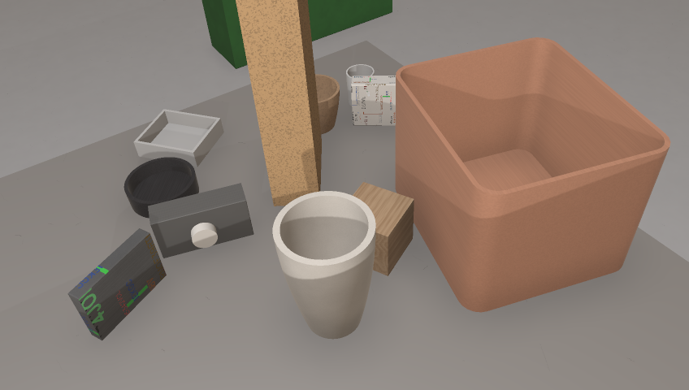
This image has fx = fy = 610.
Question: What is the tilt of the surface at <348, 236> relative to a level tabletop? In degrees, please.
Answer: 84

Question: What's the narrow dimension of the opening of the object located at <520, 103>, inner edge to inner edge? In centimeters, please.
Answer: 13.9

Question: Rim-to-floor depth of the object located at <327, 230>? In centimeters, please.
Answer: 9.7

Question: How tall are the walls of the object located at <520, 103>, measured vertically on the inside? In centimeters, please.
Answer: 12.1

